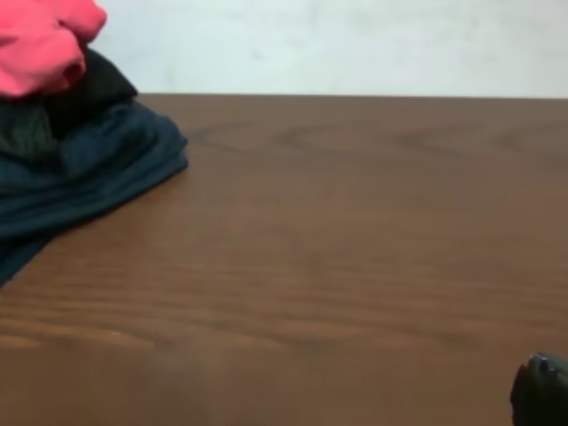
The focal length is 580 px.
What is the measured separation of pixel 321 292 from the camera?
1.210 ft

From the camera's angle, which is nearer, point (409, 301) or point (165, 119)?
point (409, 301)

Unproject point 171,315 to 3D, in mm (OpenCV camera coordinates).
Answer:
(-67, 60, 342)

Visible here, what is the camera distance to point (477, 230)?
434 mm

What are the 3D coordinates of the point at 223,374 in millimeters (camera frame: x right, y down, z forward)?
(-33, 85, 311)

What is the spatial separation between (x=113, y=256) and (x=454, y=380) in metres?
0.221

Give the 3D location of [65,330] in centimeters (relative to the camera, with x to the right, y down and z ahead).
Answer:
(-12.5, 6.7, 32.7)

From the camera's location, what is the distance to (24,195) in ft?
1.192

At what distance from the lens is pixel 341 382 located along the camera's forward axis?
0.312 meters

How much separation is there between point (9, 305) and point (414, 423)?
9.29 inches

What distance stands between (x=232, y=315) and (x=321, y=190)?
15.6 centimetres

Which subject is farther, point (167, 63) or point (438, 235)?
point (167, 63)

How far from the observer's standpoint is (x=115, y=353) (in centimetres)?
31.6

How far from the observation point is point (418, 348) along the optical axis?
336 millimetres

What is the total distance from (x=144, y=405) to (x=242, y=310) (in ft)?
0.274

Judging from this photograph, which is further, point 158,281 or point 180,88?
point 180,88

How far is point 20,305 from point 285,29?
376mm

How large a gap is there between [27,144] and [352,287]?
22.2 centimetres

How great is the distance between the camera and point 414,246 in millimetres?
413

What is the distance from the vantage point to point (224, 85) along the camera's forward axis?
60.8 cm

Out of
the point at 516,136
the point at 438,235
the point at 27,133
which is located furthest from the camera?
the point at 516,136

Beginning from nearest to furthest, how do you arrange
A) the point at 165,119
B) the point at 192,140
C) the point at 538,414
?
the point at 538,414, the point at 165,119, the point at 192,140

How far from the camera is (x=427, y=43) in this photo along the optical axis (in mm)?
600
